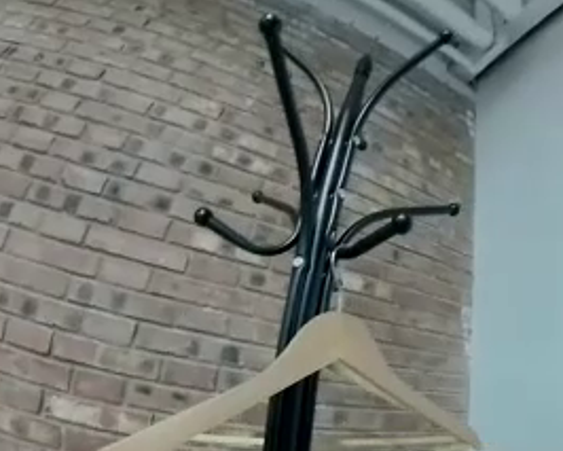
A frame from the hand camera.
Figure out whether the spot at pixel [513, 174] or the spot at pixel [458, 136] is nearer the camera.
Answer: The spot at pixel [513, 174] is the nearer one.
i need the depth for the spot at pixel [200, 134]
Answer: Roughly 88.4cm from the viewpoint.
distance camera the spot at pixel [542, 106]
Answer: It's roughly 85.0cm from the lens.
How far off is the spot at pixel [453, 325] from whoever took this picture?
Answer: Maybe 81.6cm.
